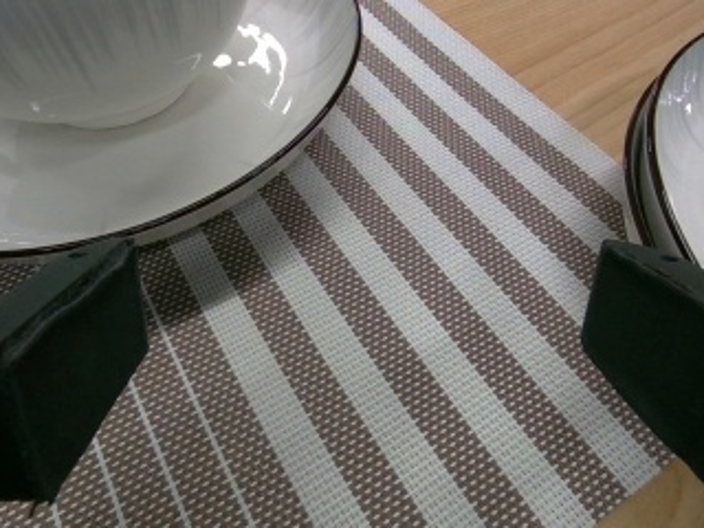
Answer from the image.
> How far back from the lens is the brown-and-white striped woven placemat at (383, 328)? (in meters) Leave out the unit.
0.135
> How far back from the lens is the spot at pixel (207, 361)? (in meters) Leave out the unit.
0.127
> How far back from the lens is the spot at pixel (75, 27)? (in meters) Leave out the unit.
0.102
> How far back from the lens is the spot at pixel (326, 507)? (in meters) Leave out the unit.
0.111
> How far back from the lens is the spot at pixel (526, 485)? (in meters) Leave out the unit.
0.116
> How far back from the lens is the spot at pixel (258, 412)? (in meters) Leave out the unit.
0.121
